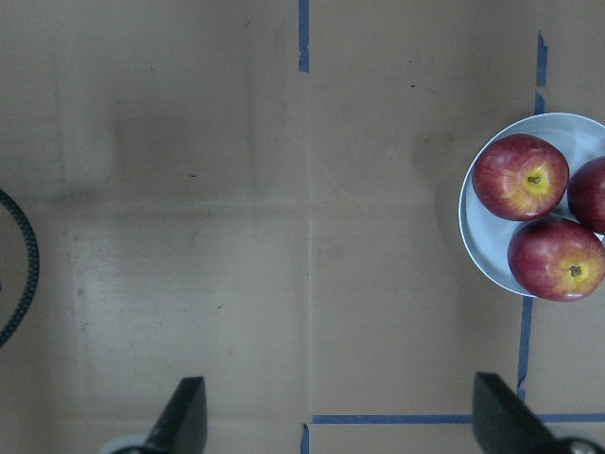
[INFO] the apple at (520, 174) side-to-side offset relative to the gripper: Right by 17.4 centimetres
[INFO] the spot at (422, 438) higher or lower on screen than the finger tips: Lower
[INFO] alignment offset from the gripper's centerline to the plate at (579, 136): Right by 26.1 centimetres, then up by 12.3 centimetres
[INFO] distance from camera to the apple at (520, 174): 37.8 centimetres
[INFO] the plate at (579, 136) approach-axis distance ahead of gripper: 28.6 centimetres
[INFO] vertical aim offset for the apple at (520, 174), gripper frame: Up by 8.3 centimetres
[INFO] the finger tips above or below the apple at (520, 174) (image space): Below
